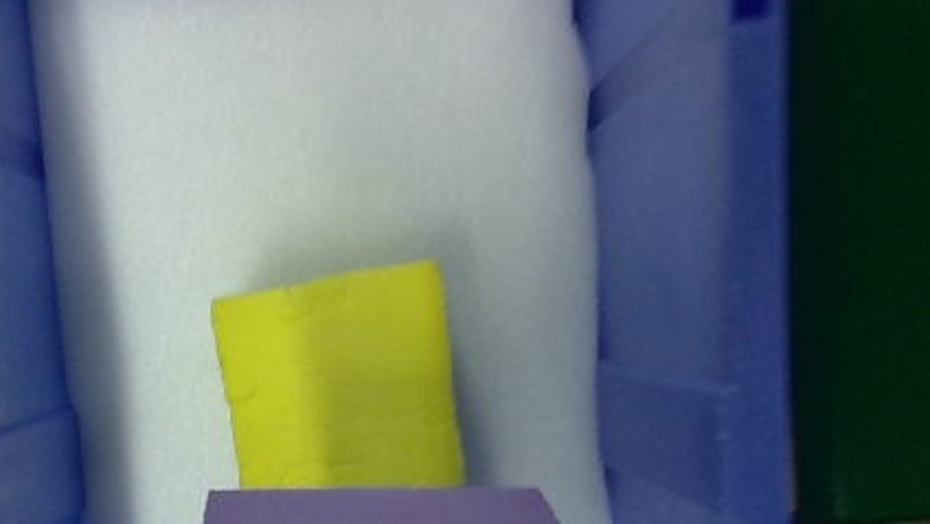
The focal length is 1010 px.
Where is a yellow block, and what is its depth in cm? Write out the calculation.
Pixel: (338, 362)
Opposite edges: (227, 396), (450, 372)
Apparent span = sqrt((450 - 227)^2 + (396 - 372)^2) = 224 px
Real span ≈ 5.8 cm
Distance = focal length * real span / apparent span = 1010 * 5.8 / 224 = 26.2 cm
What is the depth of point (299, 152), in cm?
28.3
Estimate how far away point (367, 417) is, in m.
0.26
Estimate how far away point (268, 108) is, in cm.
28.1
